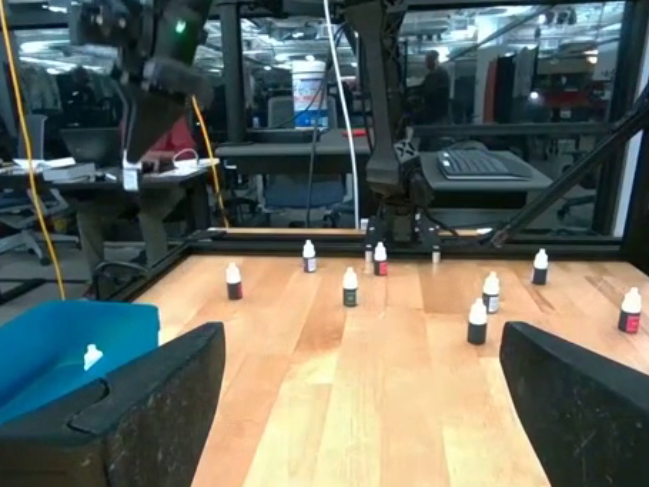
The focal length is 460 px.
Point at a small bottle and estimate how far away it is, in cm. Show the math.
Position in the image: (631, 307)
Endpoints: (627, 331), (635, 288)
Apparent span = √((635 − 627)² + (331 − 288)²) = 44 px
Real span ≈ 4.9 cm
Depth = focal length × real span / apparent span = 460 × 4.9 / 44 = 51.2 cm
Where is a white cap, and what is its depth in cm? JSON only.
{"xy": [479, 309], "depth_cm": 49.3}
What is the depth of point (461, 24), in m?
2.671
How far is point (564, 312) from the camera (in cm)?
55.3
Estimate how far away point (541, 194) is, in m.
0.735
